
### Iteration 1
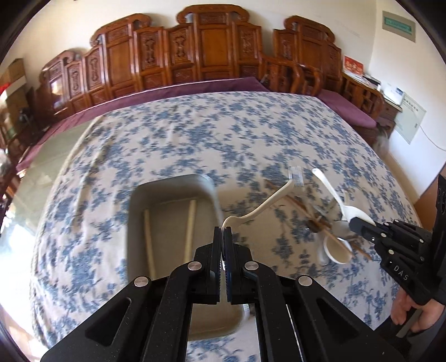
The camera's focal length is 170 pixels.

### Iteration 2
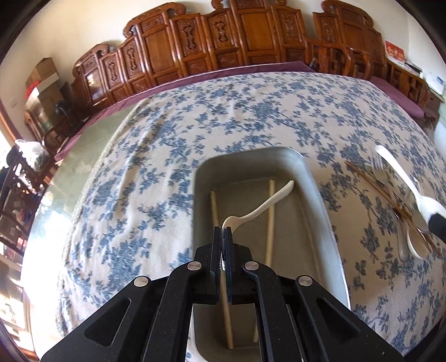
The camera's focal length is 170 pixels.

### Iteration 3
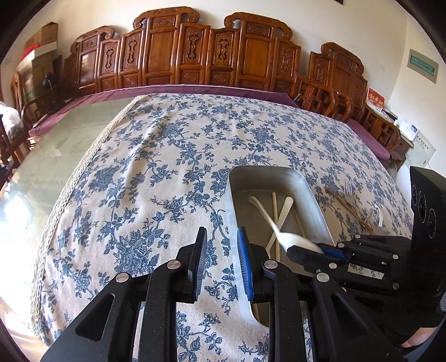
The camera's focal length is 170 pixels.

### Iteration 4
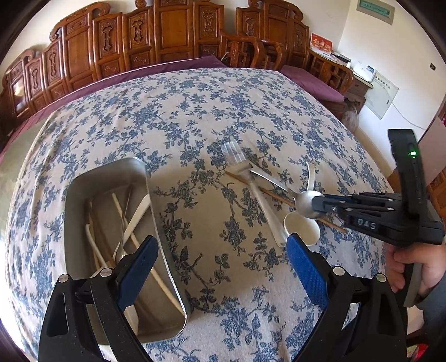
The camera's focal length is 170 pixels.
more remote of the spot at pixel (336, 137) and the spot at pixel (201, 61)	the spot at pixel (201, 61)
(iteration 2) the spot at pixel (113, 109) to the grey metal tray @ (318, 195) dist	1.40 m
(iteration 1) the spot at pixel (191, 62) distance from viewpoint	0.95 m
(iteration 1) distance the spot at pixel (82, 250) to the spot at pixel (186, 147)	0.30 m
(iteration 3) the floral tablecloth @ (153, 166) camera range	0.30 m
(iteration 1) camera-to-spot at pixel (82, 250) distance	0.21 m
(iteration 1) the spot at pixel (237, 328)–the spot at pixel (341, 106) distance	1.23 m
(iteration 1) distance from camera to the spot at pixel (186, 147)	0.36 m
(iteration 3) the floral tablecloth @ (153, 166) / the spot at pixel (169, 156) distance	0.04 m
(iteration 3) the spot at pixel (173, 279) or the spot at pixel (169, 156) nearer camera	the spot at pixel (173, 279)
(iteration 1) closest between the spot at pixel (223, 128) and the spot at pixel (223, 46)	the spot at pixel (223, 128)
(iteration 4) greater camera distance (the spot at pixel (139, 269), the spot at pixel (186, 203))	the spot at pixel (186, 203)
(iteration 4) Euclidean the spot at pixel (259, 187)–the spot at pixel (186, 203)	0.11 m
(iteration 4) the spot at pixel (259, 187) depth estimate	0.25 m
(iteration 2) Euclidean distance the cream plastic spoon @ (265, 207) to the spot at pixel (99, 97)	1.72 m
